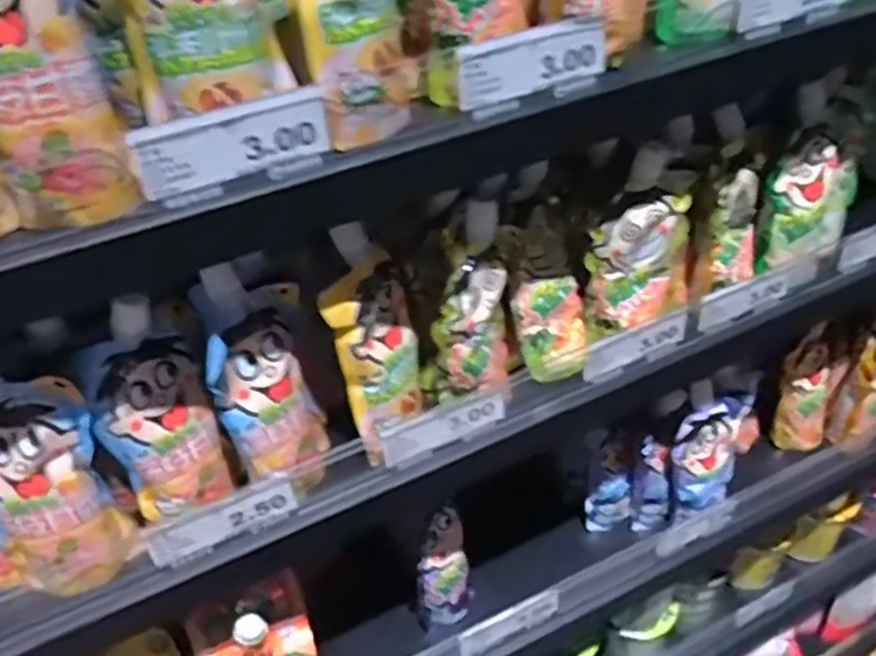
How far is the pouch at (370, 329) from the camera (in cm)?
47.7
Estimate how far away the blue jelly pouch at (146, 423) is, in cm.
43.7
